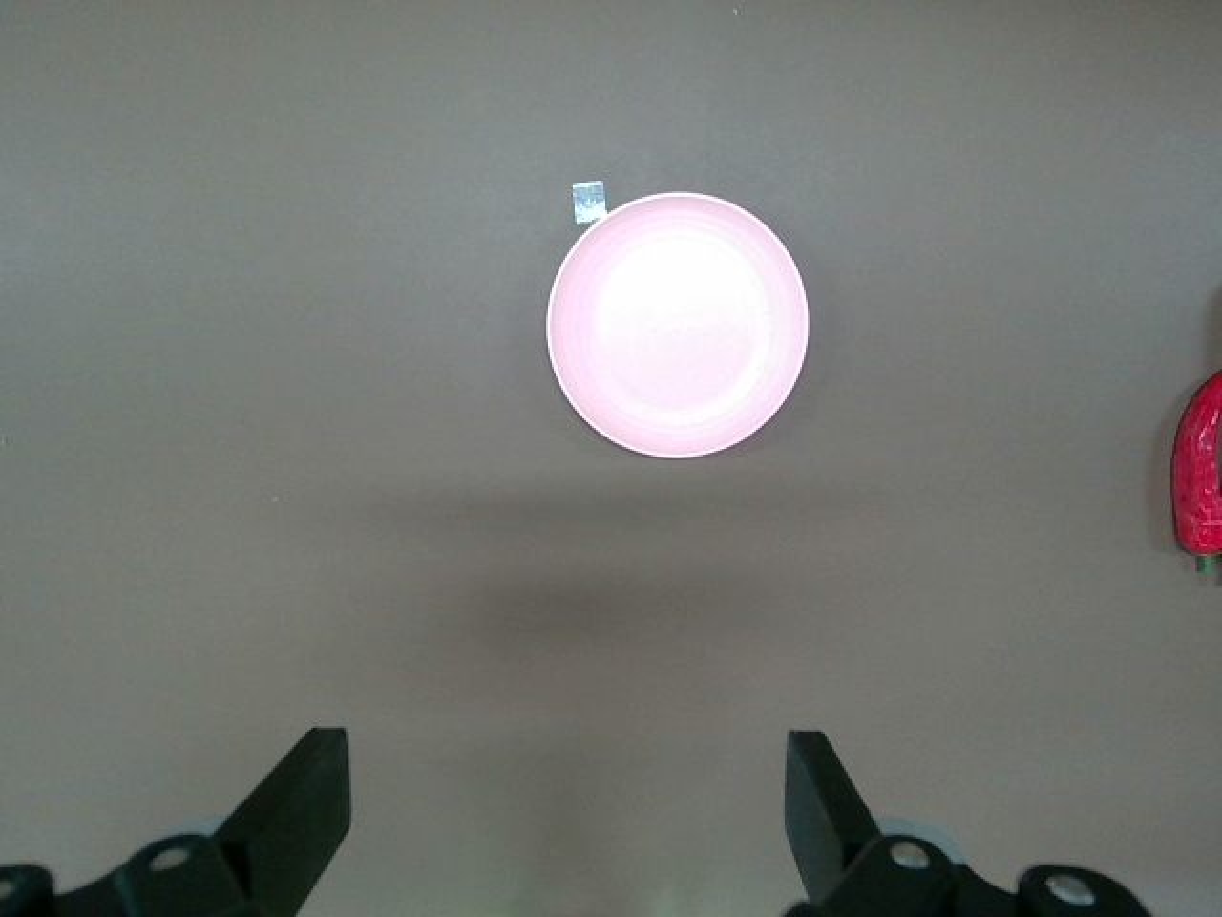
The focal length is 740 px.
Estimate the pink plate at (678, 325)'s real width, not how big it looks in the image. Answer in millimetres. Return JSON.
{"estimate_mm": 200}
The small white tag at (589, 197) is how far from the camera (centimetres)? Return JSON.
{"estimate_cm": 56.3}
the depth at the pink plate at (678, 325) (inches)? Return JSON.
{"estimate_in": 22.7}
